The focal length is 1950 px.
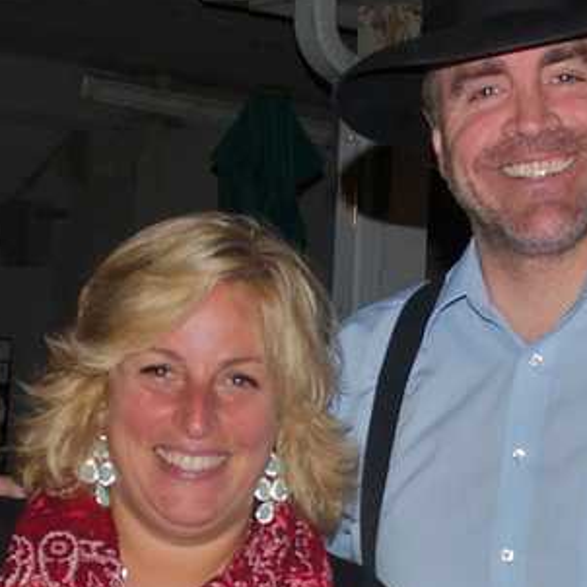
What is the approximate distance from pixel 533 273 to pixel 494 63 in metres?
0.31

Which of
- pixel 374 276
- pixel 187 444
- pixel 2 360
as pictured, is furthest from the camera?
pixel 2 360

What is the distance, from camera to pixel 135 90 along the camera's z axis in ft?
38.4

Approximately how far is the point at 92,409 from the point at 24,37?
27.3 feet

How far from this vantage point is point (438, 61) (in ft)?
8.92

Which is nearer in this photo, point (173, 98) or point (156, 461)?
point (156, 461)

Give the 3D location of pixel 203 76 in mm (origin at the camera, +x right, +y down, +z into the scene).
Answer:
(-537, -1284, 11714)

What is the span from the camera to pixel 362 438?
2.81m

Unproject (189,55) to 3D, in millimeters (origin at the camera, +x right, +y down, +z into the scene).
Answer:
(-577, -1318, 10957)

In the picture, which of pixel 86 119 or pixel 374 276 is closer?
pixel 374 276

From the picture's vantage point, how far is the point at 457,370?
8.93 ft

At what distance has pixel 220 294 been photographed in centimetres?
266

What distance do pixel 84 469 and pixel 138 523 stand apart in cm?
11

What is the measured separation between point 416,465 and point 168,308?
0.41 m

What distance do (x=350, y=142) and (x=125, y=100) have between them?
4.08 metres

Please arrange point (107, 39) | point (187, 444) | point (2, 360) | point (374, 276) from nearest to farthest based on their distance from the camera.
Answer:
point (187, 444) < point (374, 276) < point (107, 39) < point (2, 360)

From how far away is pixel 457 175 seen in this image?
8.95ft

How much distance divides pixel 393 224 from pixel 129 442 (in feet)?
17.1

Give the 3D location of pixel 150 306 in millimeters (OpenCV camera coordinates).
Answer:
(-194, 17, 2649)

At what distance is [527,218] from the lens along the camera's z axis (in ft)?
8.58

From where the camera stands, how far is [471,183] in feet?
8.82

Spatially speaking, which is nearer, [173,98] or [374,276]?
[374,276]

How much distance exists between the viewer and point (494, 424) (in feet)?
8.65
